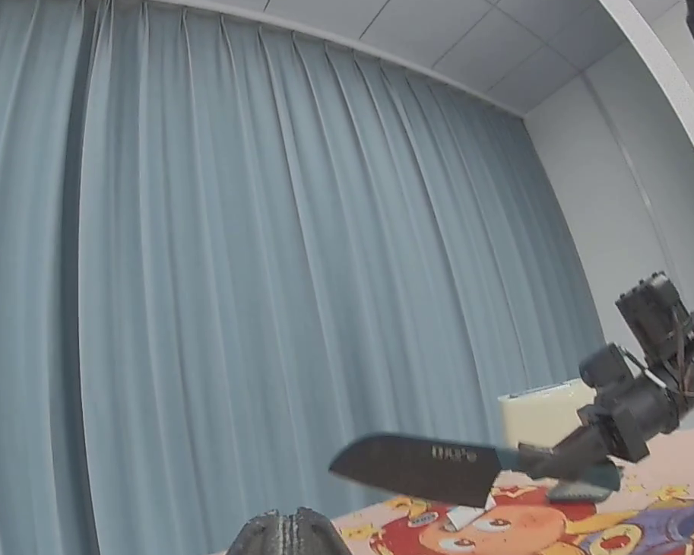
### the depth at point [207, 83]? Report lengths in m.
Its depth is about 1.571 metres.

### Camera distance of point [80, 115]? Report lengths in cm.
I'd say 117.5 centimetres.

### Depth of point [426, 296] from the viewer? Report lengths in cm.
178.3 centimetres, roughly.

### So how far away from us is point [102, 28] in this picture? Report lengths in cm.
Point [102, 28] sits about 134.7 centimetres away.

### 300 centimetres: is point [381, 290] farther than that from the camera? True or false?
False

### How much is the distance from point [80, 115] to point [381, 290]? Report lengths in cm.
About 134.8 centimetres.

